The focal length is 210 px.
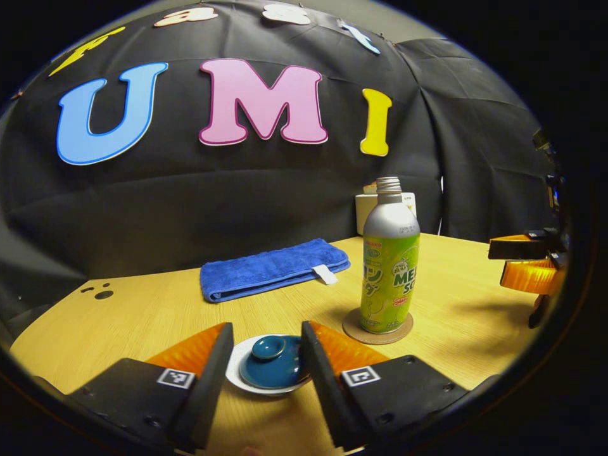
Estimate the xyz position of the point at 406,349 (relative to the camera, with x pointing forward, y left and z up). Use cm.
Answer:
(16.4, -12.3, -14.8)

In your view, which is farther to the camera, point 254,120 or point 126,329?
point 254,120

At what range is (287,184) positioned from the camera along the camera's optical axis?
53.9cm

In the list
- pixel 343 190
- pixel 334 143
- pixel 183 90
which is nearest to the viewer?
pixel 183 90

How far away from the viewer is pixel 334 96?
0.539 m

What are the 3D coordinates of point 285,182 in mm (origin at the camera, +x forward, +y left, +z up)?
(534, 46, 141)

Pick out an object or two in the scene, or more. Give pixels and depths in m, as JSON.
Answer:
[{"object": "bottle", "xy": [389, 259], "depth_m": 0.184}, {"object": "teacup lid", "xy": [270, 362], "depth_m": 0.110}]

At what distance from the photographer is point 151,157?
1.105ft

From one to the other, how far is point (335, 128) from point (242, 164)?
326mm

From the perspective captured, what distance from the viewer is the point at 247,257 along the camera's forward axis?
1.701ft

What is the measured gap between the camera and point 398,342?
0.594 ft

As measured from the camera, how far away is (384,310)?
196 millimetres

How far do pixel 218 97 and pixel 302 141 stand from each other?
0.874 feet

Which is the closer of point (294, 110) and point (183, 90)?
point (183, 90)

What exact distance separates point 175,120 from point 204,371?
20.58 inches

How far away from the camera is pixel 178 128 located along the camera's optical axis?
0.351 m

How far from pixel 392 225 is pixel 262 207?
394 millimetres

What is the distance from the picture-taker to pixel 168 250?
417mm
